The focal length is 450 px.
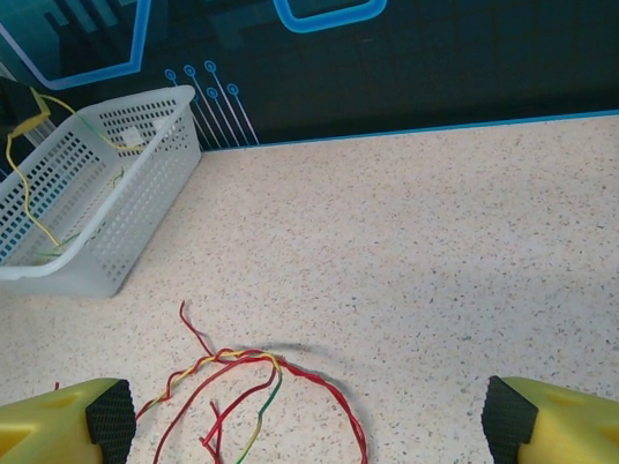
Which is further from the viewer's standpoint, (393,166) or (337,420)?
(393,166)

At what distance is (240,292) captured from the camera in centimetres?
48.3

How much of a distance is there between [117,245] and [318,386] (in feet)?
0.988

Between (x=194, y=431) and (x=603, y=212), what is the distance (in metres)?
0.407

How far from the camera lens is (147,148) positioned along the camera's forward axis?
0.555m

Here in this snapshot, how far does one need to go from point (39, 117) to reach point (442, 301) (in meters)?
0.510

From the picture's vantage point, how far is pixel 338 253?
47.4cm

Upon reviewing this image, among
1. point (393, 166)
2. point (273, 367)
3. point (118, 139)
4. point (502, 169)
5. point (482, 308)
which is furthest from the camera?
point (118, 139)

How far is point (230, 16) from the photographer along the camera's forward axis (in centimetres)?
55.9

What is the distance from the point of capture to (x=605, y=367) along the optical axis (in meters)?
0.317

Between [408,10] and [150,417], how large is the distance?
0.490 metres

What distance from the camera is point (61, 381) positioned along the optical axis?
1.580ft

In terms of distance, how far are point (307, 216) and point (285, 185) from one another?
0.076 meters

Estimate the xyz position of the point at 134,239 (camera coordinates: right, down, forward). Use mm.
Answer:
(-220, 9, 562)

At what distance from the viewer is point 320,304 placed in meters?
0.438

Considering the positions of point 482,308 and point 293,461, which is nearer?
point 293,461

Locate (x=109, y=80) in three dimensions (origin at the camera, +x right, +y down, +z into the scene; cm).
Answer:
(-31.6, -23.9, 70.2)

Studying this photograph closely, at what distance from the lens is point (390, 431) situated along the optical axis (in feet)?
1.100

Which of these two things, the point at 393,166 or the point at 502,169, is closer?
the point at 502,169

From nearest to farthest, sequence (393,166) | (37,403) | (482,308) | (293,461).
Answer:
(37,403), (293,461), (482,308), (393,166)

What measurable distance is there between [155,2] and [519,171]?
0.488 meters

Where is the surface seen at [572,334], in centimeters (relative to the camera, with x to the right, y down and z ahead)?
(19.7, 7.7, 34.0)

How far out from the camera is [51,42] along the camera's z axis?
2.226ft
